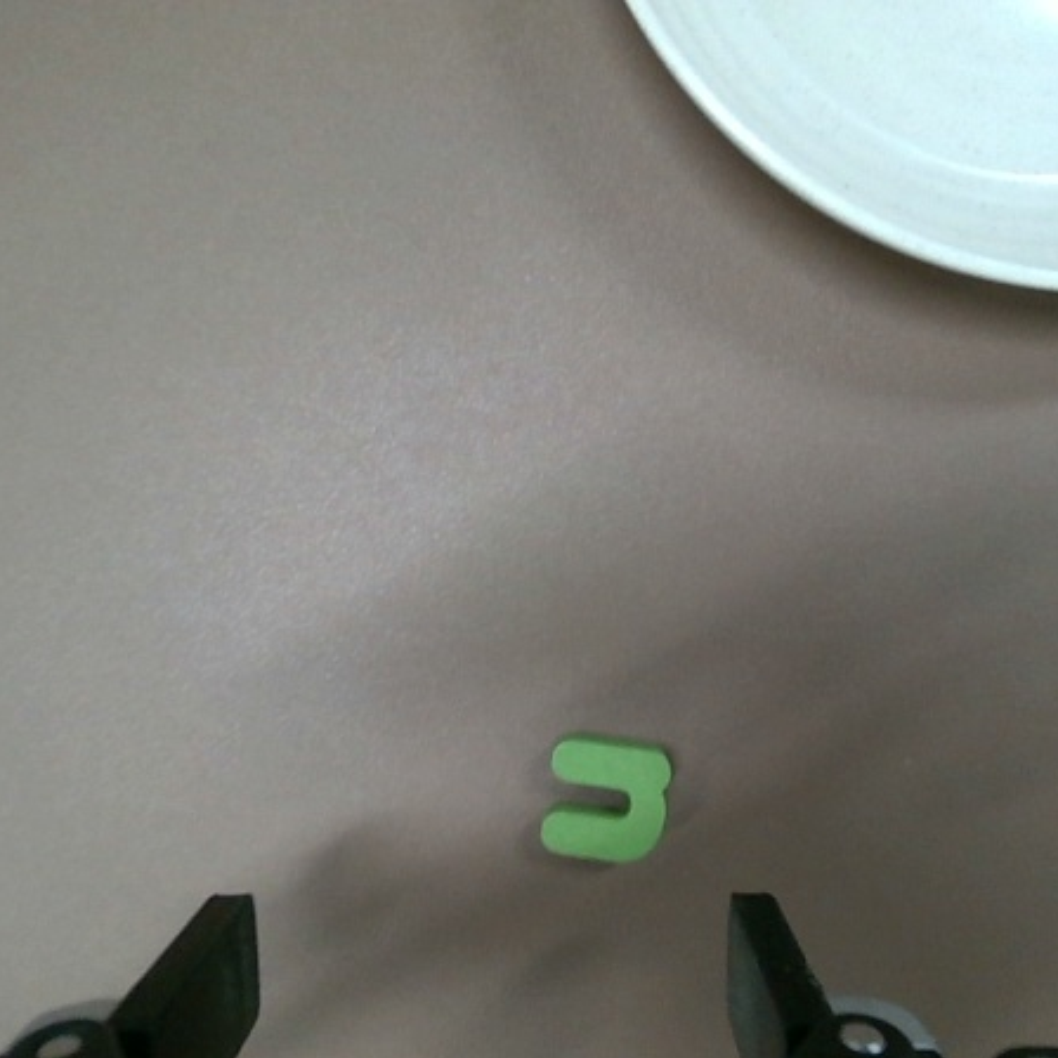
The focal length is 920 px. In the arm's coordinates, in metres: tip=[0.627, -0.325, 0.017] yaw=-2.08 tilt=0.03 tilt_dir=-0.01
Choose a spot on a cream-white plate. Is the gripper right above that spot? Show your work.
Cream-white plate: at (1040, 142)
Where the gripper would land: (502, 869)
Offset right in the image ≈ 0.108 m
Offset up in the image ≈ 0.144 m
Image right, in the arm's axes = (cos(yaw), sin(yaw)) = (cos(-2.08), sin(-2.08)) = (-0.487, -0.873)
Image up, in the arm's axes = (-sin(yaw), cos(yaw)) = (0.873, -0.487)
Move = offset right × image right + offset up × image up = 0.108 × (-0.487, -0.873) + 0.144 × (0.873, -0.487) = (0.073, -0.164) m
Goal = tip + move = (0.627, -0.325) + (0.073, -0.164) = (0.700, -0.489) m
Distance to move = √(0.073² + (-0.164)²) = 0.180 m
Lined up (within 0.02 m)? 0.180 ≥ 0.02, so no
